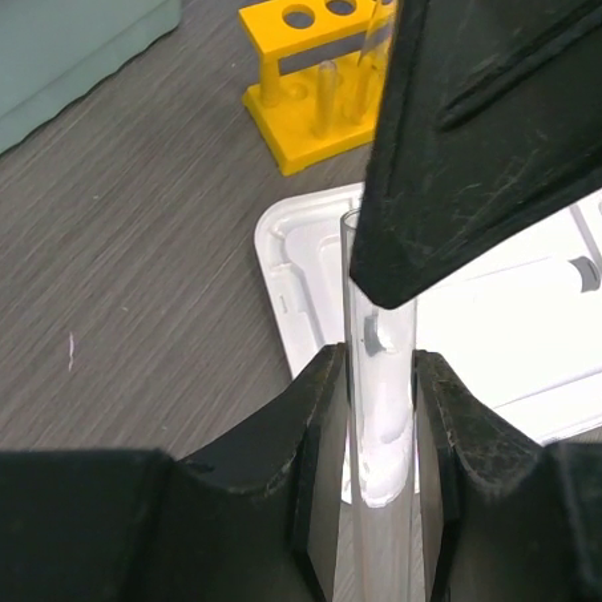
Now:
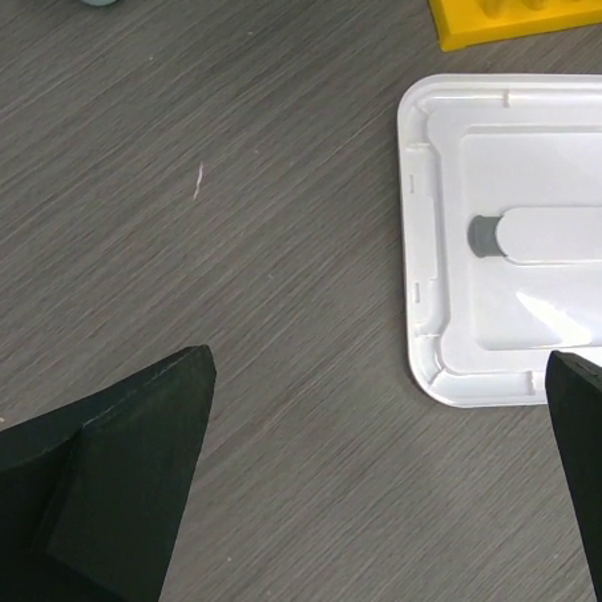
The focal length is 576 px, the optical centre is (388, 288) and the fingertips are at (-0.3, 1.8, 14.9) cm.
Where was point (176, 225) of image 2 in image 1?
[55, 401]
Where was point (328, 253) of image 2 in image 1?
[218, 389]
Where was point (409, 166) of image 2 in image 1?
[277, 288]
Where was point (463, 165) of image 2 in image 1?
[326, 275]
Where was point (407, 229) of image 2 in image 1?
[288, 347]
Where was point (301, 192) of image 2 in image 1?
[178, 337]
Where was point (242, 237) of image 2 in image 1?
[128, 396]
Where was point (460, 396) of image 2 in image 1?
[377, 497]
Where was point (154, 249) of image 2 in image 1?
[36, 432]
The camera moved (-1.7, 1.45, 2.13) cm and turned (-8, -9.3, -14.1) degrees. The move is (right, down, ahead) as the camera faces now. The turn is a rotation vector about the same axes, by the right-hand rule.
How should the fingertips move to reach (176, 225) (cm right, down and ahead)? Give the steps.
Same point in image 1: (55, 401)
Lens distortion: small, but the shift is too small to rely on once the turn is undone
Depth by eye ≈ 36.9 cm
Right of the camera = (x - centre x) × depth / focal length = (176 - 388) × 36.9 / 576 = -13.6 cm
Down from the camera = (y - centre y) × depth / focal length = (225 - 288) × 36.9 / 576 = -4.0 cm
Offset = (right, down, depth) - fingertips = (-13.6, -4.0, 36.9) - (-0.3, 1.8, 14.9) = (-13.3, -5.8, 22.0) cm
If I closed now, would that point be between the fingertips? no
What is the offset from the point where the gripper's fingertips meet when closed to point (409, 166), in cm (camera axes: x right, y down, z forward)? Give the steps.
Same point in image 1: (277, 288)
Lens distortion: small
With the camera's turn undone = (277, 288) rotated by (8, 9.3, 14.1) degrees = (383, 193)
Disparity in y = 193 - 166 = 27 px
Pixels from centre = 193 - 288 = -95 px
Depth = (focal length × move down - pixels from centre × move ahead) / disparity = (576 × 1.45 - (-95) × 2.13) / 27 = (835.2 - (-202.35)) / 27 = 1037.55 / 27 = 38.4 cm
Right of the camera = (x - centre x) × depth / focal length = (409 - 388) × 38.4 / 576 = 1.4 cm
Down from the camera = (y - centre y) × depth / focal length = (166 - 288) × 38.4 / 576 = -8.1 cm
Offset = (right, down, depth) - fingertips = (1.4, -8.1, 38.4) - (-0.3, 1.8, 14.9) = (1.7, -9.9, 23.5) cm
If I closed now, would that point be between the fingertips? no
